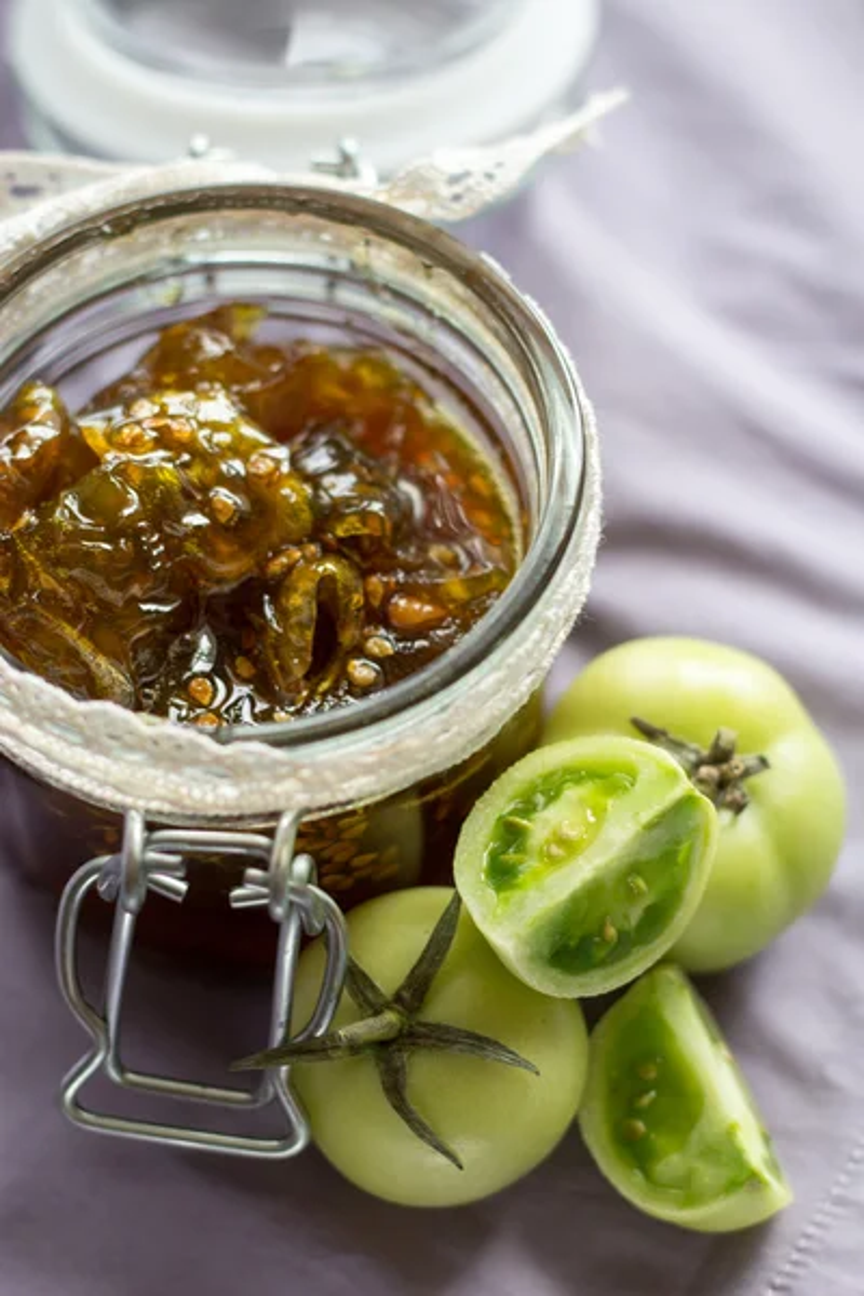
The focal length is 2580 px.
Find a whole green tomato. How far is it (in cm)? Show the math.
Position in the image: (735, 772)
Endpoints: (653, 642), (800, 914)
Size in pixels = sqrt((800 - 653)^2 + (914 - 642)^2) = 309 px
Actual size ≈ 5.0 cm
Distance from the camera = focal length * actual size / size in pixels = 2580 * 5.0 / 309 = 41.7 cm
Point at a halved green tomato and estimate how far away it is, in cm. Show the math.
Position in the image: (586, 862)
Endpoints: (500, 955), (677, 763)
Size in pixels = sqrt((677 - 500)^2 + (955 - 763)^2) = 261 px
Actual size ≈ 3.9 cm
Distance from the camera = focal length * actual size / size in pixels = 2580 * 3.9 / 261 = 38.6 cm
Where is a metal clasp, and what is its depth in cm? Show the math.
Position in the image: (169, 882)
Endpoints: (178, 1145), (217, 834)
Size in pixels = sqrt((217 - 178)^2 + (1145 - 834)^2) = 313 px
Actual size ≈ 4.5 cm
Distance from the camera = focal length * actual size / size in pixels = 2580 * 4.5 / 313 = 37.1 cm
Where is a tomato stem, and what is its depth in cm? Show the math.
Position in the image: (396, 1033)
Endpoints: (232, 1068), (504, 1044)
Size in pixels = sqrt((504 - 232)^2 + (1068 - 1044)^2) = 273 px
Actual size ≈ 4.0 cm
Distance from the camera = focal length * actual size / size in pixels = 2580 * 4.0 / 273 = 37.8 cm
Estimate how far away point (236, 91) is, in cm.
50.7
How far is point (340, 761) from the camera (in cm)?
35.2
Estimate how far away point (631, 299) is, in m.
0.523
